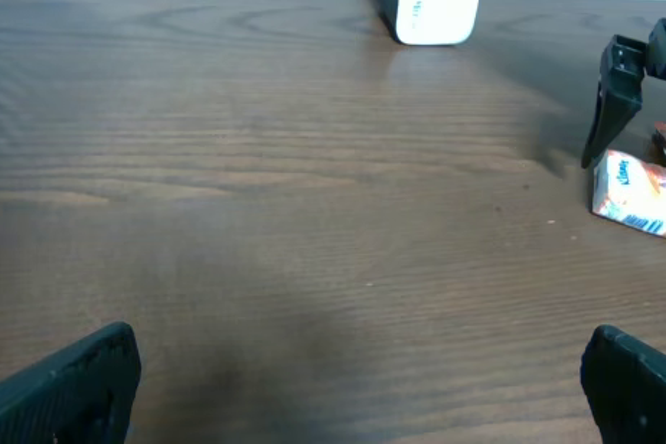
can u tell if the candy bar located at (650,196) is left or right of gripper Answer: Right.
What forward distance along the gripper's pointing direction separates the fingertips from the candy bar located at (650,196)? Use cm. Answer: 21.6 cm.
